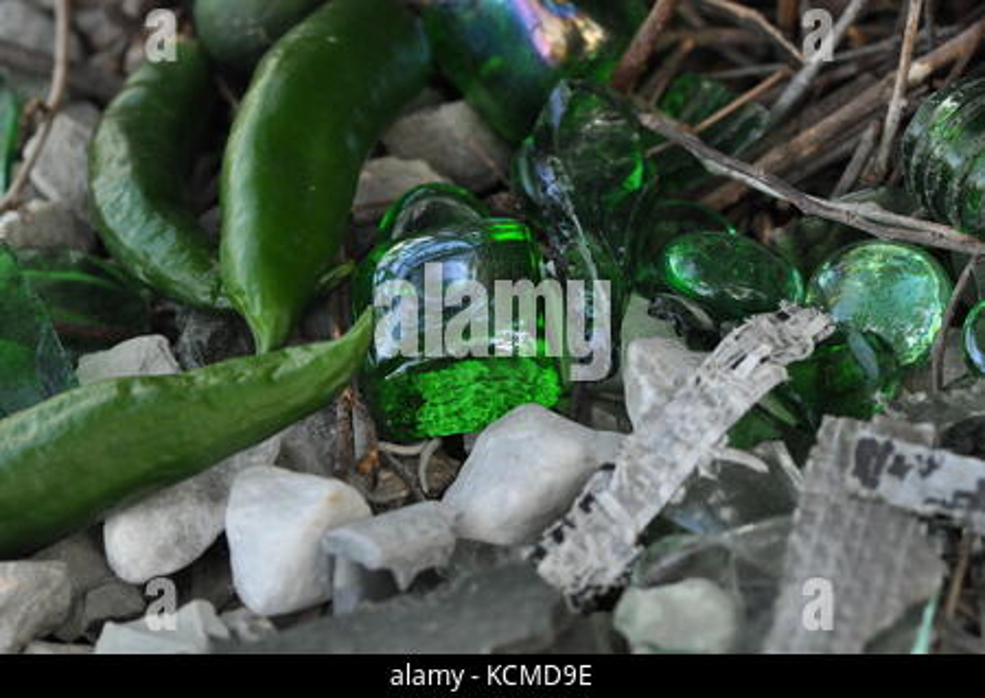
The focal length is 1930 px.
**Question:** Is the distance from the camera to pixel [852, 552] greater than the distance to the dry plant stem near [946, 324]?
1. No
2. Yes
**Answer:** 1

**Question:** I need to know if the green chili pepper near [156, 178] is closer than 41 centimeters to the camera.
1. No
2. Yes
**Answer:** 2

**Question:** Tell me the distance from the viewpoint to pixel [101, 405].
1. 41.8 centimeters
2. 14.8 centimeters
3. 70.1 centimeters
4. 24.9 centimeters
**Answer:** 4

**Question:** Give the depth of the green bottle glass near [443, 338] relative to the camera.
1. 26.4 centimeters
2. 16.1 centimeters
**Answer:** 1

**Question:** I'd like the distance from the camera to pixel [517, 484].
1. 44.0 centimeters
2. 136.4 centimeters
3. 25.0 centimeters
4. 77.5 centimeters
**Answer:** 3

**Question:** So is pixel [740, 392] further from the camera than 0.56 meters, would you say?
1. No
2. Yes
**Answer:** 1

